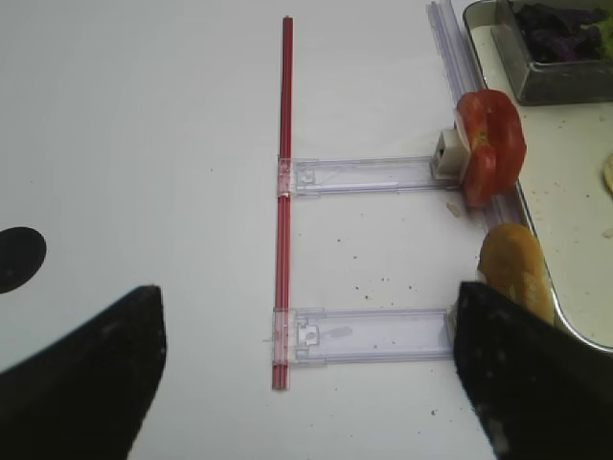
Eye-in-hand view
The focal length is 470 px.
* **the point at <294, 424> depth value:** 28.2cm.
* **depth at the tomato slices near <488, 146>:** 31.5cm.
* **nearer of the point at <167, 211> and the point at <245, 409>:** The point at <245, 409>.
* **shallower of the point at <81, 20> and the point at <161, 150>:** The point at <161, 150>.
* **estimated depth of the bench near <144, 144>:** 39.6cm.
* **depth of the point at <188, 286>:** 32.8cm.
